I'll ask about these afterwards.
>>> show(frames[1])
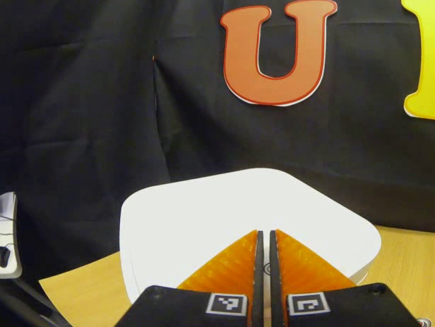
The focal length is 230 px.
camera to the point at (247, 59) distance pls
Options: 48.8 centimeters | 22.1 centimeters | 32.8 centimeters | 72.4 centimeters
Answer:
48.8 centimeters
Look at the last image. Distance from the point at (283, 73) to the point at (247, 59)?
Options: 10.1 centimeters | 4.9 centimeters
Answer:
10.1 centimeters
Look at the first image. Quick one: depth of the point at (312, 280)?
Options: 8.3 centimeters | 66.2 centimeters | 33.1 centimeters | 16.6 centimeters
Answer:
8.3 centimeters
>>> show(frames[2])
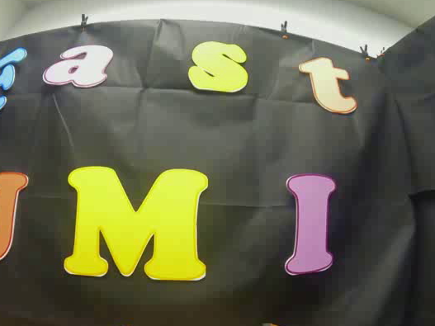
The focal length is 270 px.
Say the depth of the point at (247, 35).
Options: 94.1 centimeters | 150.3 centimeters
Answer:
94.1 centimeters
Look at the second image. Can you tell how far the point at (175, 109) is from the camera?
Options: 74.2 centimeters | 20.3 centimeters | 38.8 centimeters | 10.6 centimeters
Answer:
74.2 centimeters
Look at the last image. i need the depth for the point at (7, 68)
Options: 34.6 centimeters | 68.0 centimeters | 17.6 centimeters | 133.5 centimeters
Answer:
68.0 centimeters
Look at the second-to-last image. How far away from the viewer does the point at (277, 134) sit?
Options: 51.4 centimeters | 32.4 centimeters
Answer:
51.4 centimeters
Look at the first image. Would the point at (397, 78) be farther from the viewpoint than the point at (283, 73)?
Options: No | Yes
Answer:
No
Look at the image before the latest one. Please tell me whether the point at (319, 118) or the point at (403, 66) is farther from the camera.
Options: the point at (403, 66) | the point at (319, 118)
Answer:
the point at (319, 118)
